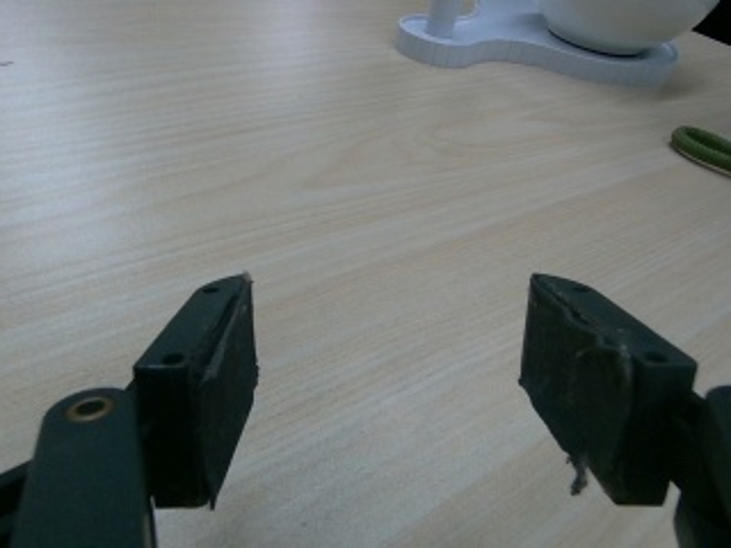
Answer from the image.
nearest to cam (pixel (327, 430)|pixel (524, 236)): pixel (327, 430)
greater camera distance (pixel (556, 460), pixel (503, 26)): pixel (503, 26)
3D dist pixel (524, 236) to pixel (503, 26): 24.3 cm
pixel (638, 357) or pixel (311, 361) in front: pixel (638, 357)
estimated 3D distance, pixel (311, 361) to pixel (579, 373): 8.5 cm
